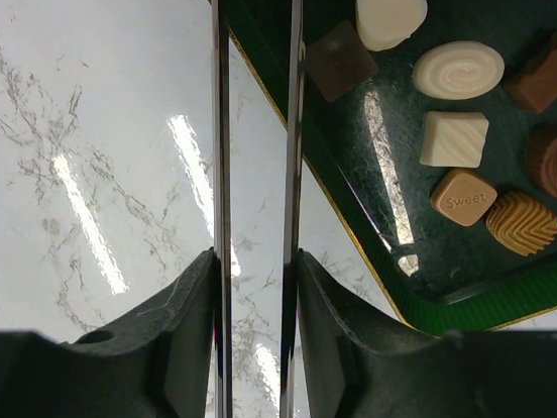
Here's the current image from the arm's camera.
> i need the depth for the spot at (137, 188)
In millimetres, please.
240 millimetres
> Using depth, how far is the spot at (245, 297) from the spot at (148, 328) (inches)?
7.3 inches
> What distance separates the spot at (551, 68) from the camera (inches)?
6.7 inches
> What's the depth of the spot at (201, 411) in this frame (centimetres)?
10.4 centimetres
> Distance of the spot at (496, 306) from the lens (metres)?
0.225 metres
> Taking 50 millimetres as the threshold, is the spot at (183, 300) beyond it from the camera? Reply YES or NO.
YES
